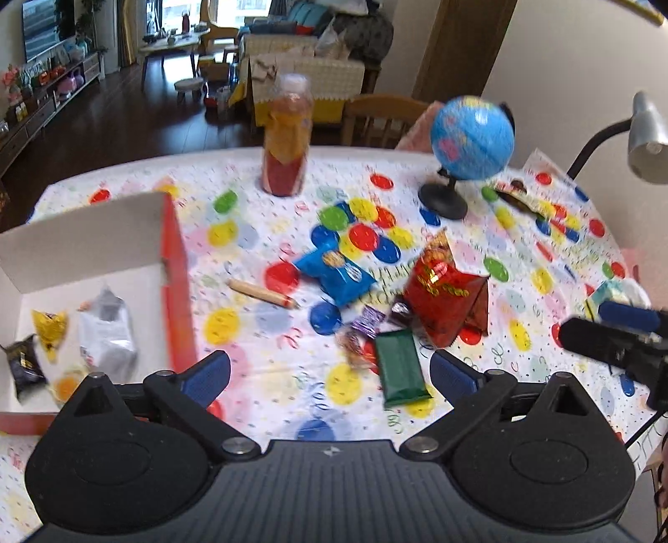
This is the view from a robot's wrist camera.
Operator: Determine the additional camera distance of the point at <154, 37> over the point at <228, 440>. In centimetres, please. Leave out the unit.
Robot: 210
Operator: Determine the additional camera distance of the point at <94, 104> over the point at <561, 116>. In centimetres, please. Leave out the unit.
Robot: 146
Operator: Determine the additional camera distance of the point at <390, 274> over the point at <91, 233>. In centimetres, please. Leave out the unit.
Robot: 13
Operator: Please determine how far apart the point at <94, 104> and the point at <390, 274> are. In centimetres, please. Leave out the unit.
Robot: 349
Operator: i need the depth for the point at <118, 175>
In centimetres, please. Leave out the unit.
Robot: 44
